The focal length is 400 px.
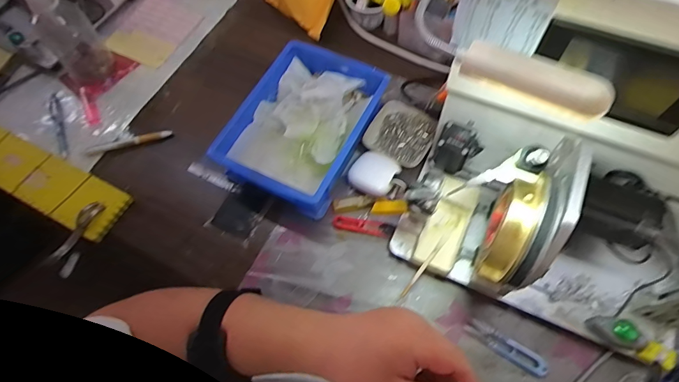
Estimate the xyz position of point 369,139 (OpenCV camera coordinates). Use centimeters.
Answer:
(4.8, -8.2, 64.7)

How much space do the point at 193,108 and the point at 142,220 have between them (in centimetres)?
21.5

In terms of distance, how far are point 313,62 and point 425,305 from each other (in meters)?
0.42

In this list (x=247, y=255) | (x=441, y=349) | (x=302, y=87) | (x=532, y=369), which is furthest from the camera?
(x=302, y=87)

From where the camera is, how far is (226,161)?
23.14 inches

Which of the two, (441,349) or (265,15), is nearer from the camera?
(441,349)

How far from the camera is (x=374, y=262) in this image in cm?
55.9

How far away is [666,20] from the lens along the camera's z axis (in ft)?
0.94

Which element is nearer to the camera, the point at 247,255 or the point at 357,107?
the point at 247,255

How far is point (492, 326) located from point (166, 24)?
0.78m

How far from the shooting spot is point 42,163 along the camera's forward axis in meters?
0.64

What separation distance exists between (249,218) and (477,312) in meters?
0.34

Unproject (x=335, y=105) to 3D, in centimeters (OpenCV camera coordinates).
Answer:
(-0.6, -13.0, 61.5)

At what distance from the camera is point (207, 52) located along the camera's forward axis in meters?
0.79

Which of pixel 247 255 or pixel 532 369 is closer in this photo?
pixel 532 369

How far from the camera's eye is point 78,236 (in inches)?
22.67

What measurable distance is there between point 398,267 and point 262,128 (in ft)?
0.96

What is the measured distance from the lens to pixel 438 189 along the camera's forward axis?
0.47 metres

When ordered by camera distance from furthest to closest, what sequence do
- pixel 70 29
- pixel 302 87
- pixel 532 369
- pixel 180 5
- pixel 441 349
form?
1. pixel 180 5
2. pixel 70 29
3. pixel 302 87
4. pixel 532 369
5. pixel 441 349

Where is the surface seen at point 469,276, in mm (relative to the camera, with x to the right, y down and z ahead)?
(167, 111, 520)

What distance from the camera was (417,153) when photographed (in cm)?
61.8

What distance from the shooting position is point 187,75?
2.462ft

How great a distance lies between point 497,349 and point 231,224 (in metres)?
0.39
